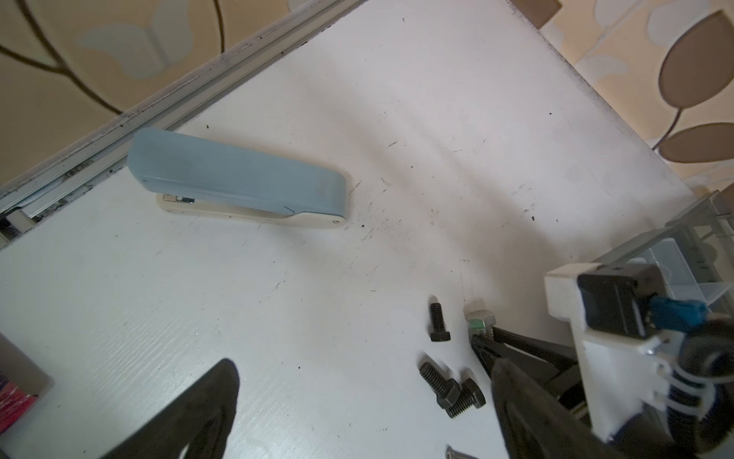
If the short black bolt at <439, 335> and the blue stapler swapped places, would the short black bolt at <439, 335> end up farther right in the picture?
no

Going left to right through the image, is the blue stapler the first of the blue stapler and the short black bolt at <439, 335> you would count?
yes

